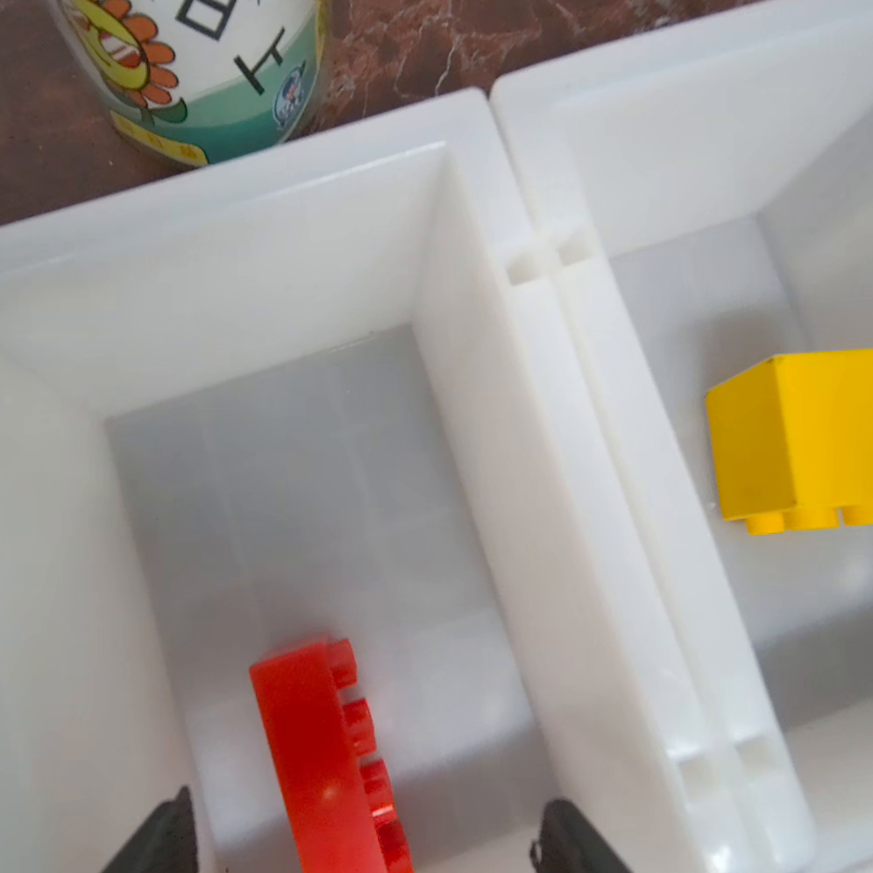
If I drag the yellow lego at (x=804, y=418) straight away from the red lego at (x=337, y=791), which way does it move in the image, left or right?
right

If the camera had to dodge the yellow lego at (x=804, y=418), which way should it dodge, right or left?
left

